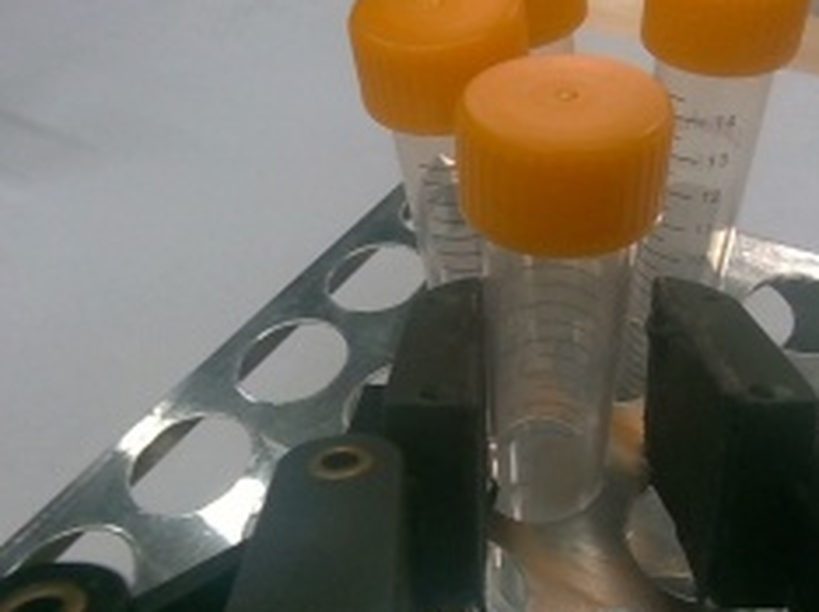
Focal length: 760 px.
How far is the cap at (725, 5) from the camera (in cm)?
9.4
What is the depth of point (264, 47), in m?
0.378
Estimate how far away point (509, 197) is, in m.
0.063
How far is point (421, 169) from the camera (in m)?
0.090
